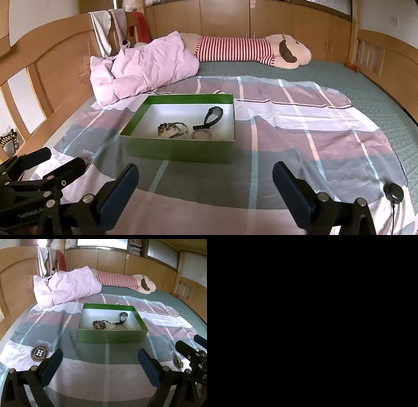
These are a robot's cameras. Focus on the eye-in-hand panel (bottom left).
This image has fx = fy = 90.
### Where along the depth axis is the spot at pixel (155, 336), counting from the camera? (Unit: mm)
I'd say 419 mm.

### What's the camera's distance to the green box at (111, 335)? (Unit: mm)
Roughly 338 mm.

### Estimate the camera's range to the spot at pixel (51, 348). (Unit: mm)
It's about 308 mm away.

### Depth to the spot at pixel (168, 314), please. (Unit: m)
0.63 m from the camera.

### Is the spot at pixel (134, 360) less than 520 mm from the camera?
yes

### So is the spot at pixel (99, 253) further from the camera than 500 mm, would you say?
yes

